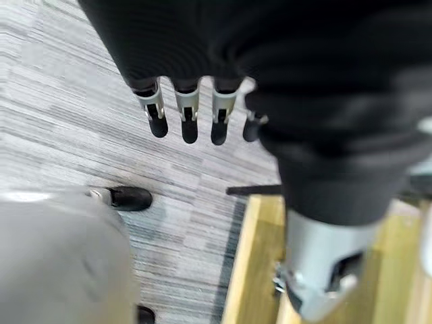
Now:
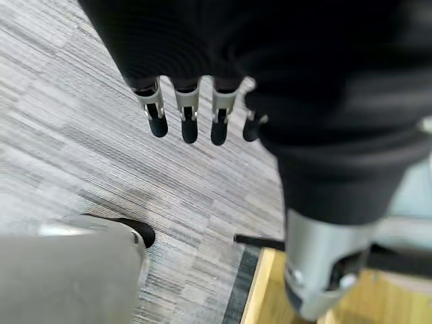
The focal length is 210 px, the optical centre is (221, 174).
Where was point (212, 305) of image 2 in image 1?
[213, 249]
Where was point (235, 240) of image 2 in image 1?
[227, 193]
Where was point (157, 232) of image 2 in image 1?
[154, 194]
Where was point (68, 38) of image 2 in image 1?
[34, 18]
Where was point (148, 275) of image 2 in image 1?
[153, 230]
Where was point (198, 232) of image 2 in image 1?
[192, 190]
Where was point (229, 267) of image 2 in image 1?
[223, 217]
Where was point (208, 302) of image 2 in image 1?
[208, 247]
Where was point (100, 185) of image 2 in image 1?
[94, 159]
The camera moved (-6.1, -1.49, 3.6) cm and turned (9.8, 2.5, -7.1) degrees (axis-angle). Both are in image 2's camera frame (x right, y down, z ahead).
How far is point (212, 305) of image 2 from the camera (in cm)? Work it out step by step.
In image 1: (213, 249)
Lens distortion: small
Corrected for the turn = (213, 249) rotated by (-9.8, -2.5, 7.1) degrees = (190, 291)
Shift in x = 190 - 212 = -22 px
Pixels from centre = 190 - 221 = -31 px
Depth = (focal length × move right - pixels from centre × move ahead) / shift = (210 × (-6.1) - (-31) × 3.6) / (-22) = (-1281 - (-111.6)) / (-22) = -1169.4 / (-22) = 53.2 cm
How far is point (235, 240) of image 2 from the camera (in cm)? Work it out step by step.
In image 1: (227, 193)
Lens distortion: small
Corrected for the turn = (227, 193) rotated by (-9.8, -2.5, 7.1) degrees = (213, 230)
Shift in x = 213 - 235 = -22 px
Pixels from centre = 213 - 221 = -8 px
Depth = (focal length × move right - pixels from centre × move ahead) / shift = (210 × (-6.1) - (-8) × 3.6) / (-22) = (-1281 - (-28.8)) / (-22) = -1252.2 / (-22) = 56.9 cm
